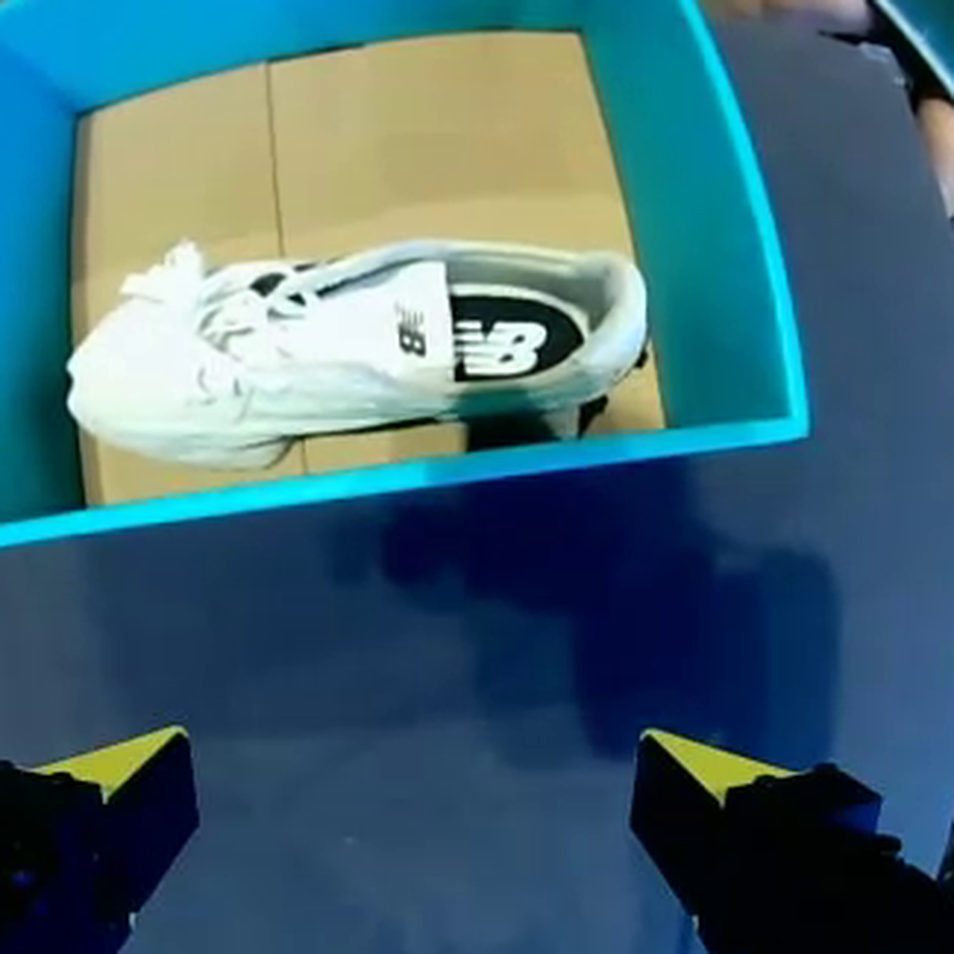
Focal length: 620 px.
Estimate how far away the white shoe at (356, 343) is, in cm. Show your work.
Physical size ≈ 7.6 cm
Edges: (356, 253), (356, 432)
Size in pixels = 432 − 253 = 179 px
Depth = focal length × physical size ÷ size in pixels = 620 × 7.6 ÷ 179 = 26.3 cm
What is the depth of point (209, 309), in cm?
25.0
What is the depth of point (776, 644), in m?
0.35
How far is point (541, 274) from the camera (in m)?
0.26
